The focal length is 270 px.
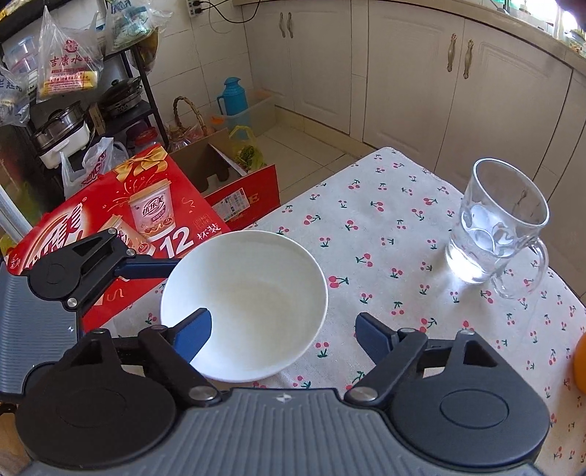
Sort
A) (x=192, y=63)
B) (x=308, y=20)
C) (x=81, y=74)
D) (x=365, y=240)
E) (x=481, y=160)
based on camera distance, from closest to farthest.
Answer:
(x=481, y=160), (x=365, y=240), (x=81, y=74), (x=308, y=20), (x=192, y=63)

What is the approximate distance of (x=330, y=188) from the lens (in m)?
0.305

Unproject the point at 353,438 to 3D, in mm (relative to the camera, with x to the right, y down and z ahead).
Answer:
(13, 34, 41)

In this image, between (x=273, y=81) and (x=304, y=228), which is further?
(x=273, y=81)

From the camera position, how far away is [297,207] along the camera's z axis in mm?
289

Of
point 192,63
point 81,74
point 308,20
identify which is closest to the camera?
point 81,74

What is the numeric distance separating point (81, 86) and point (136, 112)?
0.334 meters

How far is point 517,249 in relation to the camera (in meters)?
0.159

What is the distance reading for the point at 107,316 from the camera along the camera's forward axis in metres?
0.254

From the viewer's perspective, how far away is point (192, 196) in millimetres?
358

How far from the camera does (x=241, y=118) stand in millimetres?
1299

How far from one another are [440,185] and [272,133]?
1334 millimetres

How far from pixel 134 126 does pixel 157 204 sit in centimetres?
111.5

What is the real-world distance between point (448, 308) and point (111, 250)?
28.2cm

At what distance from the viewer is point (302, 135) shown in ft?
4.676

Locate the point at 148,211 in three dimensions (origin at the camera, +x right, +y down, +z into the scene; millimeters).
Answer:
(-193, -57, 353)

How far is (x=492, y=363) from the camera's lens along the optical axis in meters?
0.062

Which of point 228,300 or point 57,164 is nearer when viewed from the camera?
point 228,300

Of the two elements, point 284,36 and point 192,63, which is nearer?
point 284,36

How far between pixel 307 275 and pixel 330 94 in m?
1.233

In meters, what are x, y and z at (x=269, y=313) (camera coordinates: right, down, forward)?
(-0.009, 0.039, 0.168)

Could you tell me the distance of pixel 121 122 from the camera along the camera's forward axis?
0.929 meters

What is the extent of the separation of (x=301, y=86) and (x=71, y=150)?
1.119m
